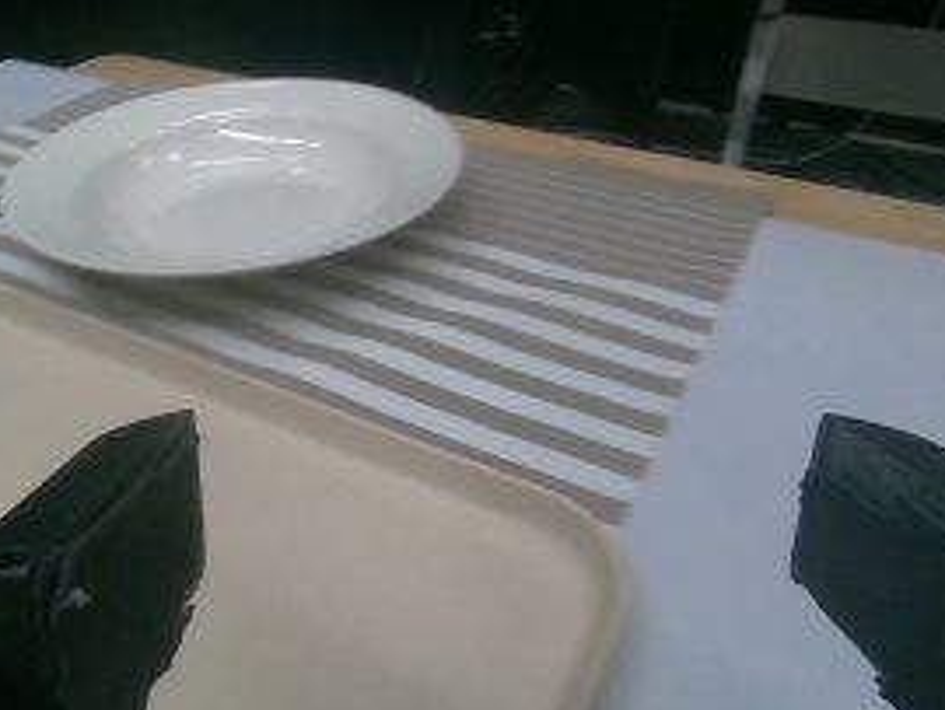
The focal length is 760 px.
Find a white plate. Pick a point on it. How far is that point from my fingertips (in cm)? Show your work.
Where the fingertips would meet: pixel (482, 460), depth ≈ 11.2 cm
White plate: pixel (225, 173), depth ≈ 41.1 cm
Ahead = object depth - fingertip depth = 41.1 - 11.2 = 29.9 cm
Right of the fingertips ≈ -11.5 cm
Down from the fingertips ≈ -13.8 cm
Straight-line distance = √(ahead² + right² + down²) = √(29.9² + (-11.5)² + (-13.8)²) = 34.9 cm
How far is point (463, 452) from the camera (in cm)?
26.1
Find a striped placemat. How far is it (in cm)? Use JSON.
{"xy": [558, 330], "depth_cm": 31.0}
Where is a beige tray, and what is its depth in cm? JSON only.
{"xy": [344, 575], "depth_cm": 22.1}
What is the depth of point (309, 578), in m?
0.220
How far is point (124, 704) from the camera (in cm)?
7.2
